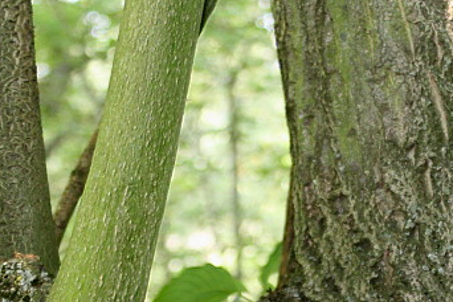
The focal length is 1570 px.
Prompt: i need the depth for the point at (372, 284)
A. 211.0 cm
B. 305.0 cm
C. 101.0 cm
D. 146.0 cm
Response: C.

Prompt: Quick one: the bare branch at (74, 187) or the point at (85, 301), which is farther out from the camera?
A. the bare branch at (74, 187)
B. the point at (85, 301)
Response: A.

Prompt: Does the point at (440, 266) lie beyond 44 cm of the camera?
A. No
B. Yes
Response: B.

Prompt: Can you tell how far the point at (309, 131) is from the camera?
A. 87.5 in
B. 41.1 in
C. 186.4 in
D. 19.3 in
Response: B.

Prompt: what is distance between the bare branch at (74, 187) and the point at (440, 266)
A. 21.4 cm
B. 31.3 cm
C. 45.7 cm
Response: B.

